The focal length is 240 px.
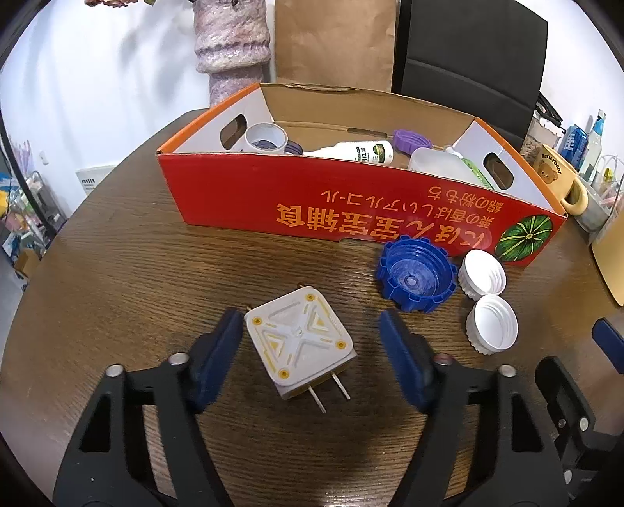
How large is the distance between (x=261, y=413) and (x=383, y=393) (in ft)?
0.21

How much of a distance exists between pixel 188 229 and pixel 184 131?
0.08 metres

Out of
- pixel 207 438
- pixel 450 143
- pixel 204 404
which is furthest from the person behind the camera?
pixel 450 143

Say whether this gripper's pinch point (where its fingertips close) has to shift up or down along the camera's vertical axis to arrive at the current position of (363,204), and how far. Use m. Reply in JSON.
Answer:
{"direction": "up", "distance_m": 0.060}

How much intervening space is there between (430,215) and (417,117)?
0.22m

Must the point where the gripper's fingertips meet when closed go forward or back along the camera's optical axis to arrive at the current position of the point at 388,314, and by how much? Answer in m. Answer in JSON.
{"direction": "back", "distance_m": 0.030}

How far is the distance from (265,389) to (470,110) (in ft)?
1.41

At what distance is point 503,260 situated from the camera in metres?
0.16

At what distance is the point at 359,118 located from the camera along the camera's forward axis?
297mm

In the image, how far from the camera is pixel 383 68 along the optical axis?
0.943ft

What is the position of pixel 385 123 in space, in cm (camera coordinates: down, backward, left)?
(-17.4, -29.5, -10.6)

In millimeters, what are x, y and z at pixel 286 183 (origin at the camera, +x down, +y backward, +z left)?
(-37, -137, 14)

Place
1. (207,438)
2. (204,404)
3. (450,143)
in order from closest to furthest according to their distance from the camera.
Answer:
1. (204,404)
2. (207,438)
3. (450,143)

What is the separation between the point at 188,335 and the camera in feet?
0.41

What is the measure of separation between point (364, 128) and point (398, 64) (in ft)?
0.42

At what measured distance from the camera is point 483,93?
0.24 meters

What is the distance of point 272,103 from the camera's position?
29.4 cm

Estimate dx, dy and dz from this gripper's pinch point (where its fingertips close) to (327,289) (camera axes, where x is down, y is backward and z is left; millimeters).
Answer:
(-8, -19, -11)

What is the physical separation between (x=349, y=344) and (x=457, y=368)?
4.7 cm

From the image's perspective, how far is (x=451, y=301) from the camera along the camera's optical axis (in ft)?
0.47

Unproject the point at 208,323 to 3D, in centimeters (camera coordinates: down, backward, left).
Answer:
(4.6, -13.1, 6.2)

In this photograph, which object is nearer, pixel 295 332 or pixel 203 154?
pixel 295 332

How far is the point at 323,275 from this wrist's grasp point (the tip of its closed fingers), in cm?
3.2

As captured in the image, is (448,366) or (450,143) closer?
(448,366)

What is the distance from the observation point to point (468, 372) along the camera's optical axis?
6.1cm

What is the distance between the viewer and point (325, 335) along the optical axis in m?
0.10

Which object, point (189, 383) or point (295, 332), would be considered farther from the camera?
point (295, 332)
